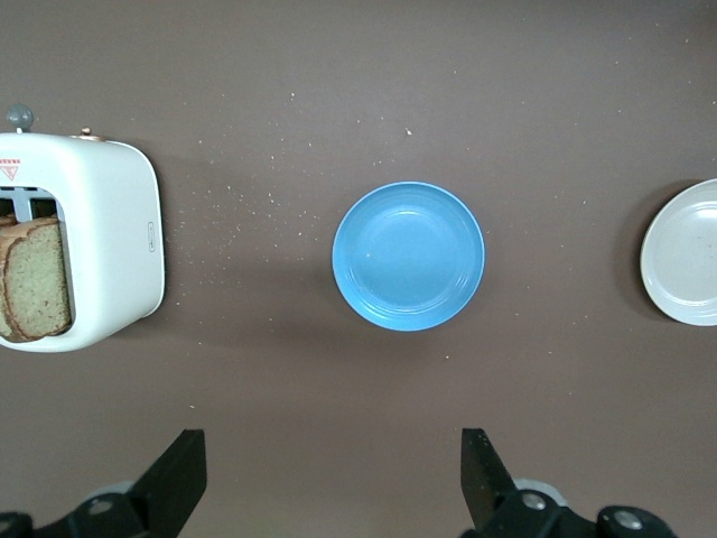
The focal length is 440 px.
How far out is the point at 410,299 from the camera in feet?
1.950

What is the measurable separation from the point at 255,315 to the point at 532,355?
397 millimetres

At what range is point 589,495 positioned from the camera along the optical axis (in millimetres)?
665

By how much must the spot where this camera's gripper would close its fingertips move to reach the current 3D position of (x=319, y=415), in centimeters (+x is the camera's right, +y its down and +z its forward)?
(-5.2, 14.6, 47.5)

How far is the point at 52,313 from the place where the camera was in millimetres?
420

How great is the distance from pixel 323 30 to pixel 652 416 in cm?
70.7

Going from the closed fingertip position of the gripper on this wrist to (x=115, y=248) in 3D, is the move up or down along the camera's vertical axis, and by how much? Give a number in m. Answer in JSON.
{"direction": "up", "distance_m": 0.090}

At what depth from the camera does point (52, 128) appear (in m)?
0.556

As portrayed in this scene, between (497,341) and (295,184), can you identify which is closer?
(295,184)

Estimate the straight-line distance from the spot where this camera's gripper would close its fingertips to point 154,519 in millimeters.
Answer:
68

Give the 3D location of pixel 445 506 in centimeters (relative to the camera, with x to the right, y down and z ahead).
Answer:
(12.9, 36.1, 67.0)

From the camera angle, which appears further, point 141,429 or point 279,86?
point 141,429

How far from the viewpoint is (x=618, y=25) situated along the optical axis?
52.7cm

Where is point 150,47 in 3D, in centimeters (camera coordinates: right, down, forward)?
(-26.4, -28.2, 53.6)

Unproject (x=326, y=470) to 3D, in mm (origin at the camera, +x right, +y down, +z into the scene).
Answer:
(-55, 299, 658)

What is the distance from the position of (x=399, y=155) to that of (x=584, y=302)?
12.86 inches

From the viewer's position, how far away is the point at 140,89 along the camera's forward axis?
0.546 meters

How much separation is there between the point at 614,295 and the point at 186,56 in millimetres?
647

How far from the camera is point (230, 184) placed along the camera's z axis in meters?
0.571

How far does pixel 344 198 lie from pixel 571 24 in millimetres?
352

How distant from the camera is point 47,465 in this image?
2.164ft

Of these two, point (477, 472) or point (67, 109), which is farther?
point (67, 109)

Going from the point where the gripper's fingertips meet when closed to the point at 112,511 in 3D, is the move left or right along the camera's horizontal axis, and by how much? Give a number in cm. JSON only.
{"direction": "left", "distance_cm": 4.8}

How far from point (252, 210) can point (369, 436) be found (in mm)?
369

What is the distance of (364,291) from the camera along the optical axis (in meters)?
0.591

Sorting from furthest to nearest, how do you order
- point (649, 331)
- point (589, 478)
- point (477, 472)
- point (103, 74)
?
point (589, 478) > point (649, 331) > point (103, 74) > point (477, 472)

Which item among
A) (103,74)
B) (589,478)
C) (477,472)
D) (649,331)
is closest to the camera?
(477,472)
